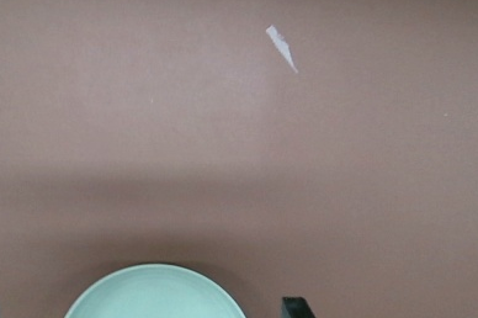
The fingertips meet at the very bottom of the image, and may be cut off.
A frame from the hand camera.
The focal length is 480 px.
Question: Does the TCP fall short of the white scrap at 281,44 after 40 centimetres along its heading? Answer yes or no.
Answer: No.

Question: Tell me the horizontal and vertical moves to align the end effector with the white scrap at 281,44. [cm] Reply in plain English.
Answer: 12.1 centimetres to the right and 11.7 centimetres up, then it's aligned.

